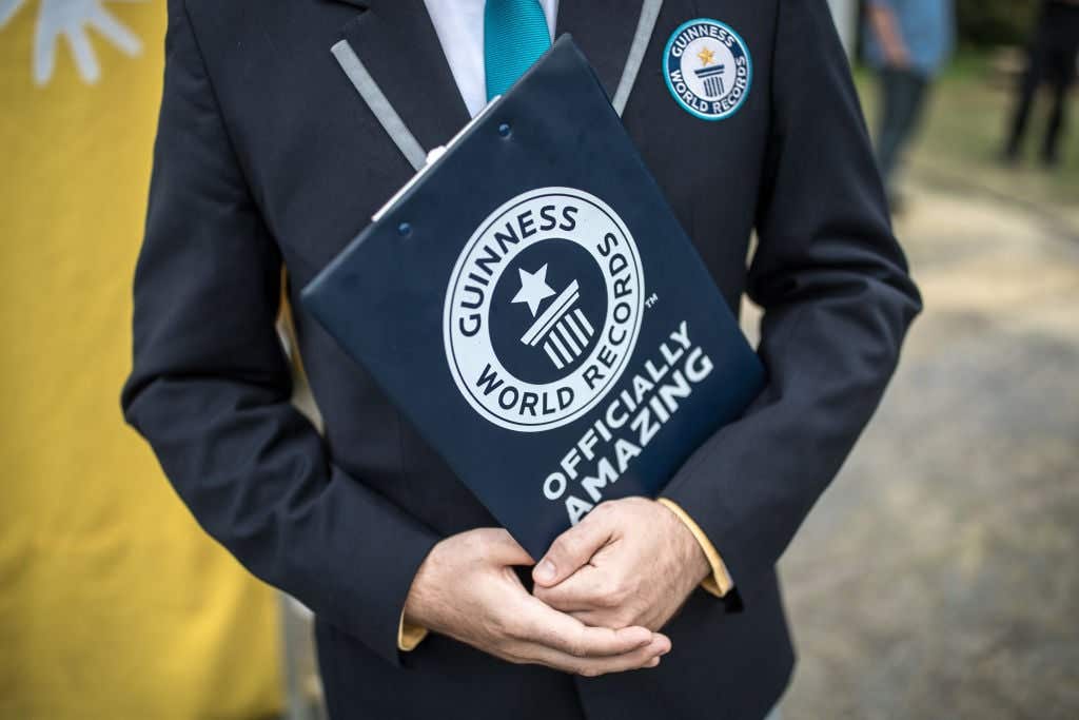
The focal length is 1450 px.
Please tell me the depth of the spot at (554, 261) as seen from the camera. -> 868 millimetres
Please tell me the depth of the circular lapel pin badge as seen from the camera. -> 944 millimetres
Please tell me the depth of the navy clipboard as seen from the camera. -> 866 millimetres
